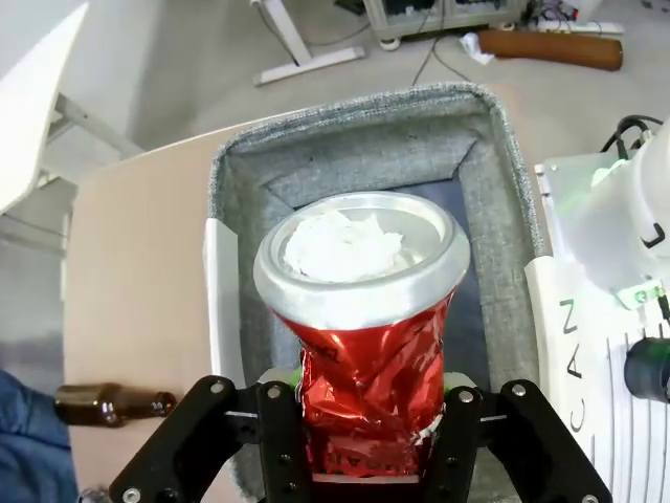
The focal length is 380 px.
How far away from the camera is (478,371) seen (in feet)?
0.932

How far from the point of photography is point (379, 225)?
0.110 metres

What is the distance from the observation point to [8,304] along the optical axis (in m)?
1.701

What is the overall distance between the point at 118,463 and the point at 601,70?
1822 mm

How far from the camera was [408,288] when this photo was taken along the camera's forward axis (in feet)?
0.280

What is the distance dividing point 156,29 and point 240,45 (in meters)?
0.778

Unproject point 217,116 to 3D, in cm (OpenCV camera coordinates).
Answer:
(-52.2, -62.0, 155.0)

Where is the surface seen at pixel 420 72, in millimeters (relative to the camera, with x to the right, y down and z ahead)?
(329, -711, 1325)

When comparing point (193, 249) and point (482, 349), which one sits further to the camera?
point (193, 249)

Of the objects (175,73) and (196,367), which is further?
(175,73)

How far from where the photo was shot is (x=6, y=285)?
174.3 centimetres

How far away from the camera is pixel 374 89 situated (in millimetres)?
1364

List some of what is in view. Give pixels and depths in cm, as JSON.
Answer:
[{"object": "crumpled red can", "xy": [361, 314], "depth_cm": 8.5}, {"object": "basket signed CAN", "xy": [357, 105], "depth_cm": 25.8}]

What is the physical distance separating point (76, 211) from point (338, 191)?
0.410 m

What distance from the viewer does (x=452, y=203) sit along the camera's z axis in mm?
320

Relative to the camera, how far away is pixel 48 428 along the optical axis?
0.424 meters

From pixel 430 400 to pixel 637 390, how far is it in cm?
43.5
